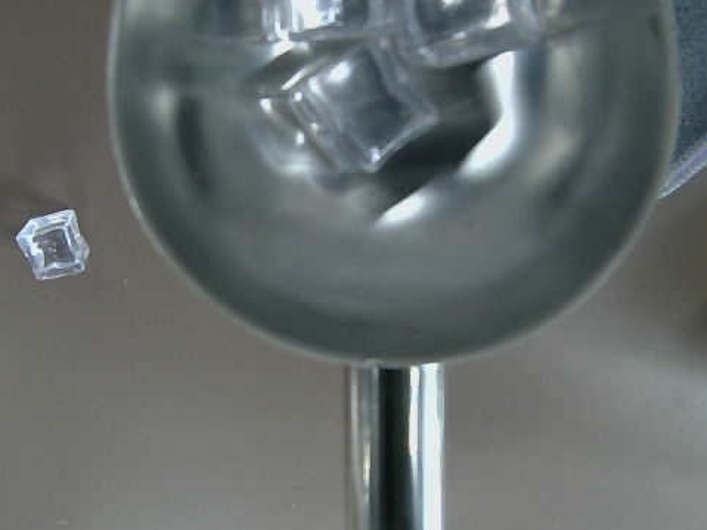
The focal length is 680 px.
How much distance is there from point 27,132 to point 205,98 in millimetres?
213

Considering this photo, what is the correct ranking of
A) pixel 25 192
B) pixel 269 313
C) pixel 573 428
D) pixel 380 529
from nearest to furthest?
pixel 380 529, pixel 269 313, pixel 25 192, pixel 573 428

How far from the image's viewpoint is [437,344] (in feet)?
0.321

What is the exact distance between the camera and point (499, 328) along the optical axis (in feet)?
0.411

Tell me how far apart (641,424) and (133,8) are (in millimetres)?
406

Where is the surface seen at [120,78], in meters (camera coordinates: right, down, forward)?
(-0.041, -0.033, 0.118)

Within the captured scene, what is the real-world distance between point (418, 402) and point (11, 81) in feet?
0.842

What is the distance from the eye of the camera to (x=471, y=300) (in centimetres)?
10.8

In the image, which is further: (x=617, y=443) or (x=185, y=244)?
(x=617, y=443)

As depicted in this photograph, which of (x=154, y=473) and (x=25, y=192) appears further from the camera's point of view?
(x=154, y=473)

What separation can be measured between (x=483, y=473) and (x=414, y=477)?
0.376 meters

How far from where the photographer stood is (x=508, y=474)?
1.445 ft

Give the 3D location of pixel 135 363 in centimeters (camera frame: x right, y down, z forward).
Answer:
(-11.5, 5.2, 35.9)

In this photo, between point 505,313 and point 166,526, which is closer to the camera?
point 505,313

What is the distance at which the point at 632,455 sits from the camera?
44.4 cm

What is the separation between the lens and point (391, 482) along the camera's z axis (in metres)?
0.083

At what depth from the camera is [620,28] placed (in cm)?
19.0

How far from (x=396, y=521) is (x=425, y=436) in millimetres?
11

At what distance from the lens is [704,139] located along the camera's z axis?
313mm

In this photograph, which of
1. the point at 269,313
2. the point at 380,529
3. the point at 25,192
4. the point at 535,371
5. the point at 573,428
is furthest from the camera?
the point at 573,428

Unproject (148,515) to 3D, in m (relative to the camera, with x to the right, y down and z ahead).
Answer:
(-0.127, 0.155, 0.423)

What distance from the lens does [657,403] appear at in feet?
1.378
